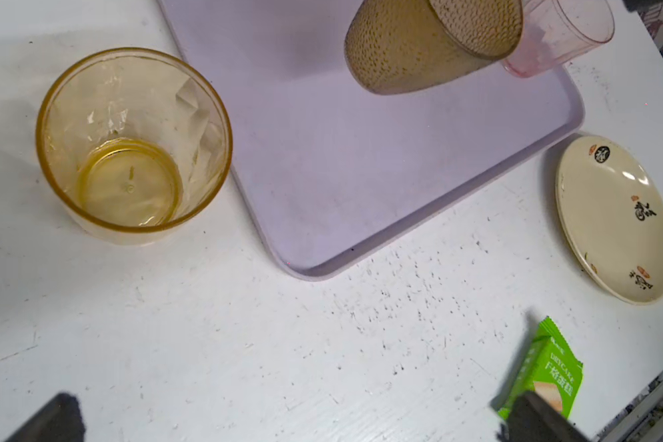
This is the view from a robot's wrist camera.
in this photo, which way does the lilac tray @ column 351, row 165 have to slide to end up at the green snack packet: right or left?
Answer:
Right.
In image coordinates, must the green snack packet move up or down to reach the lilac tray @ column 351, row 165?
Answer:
Up.
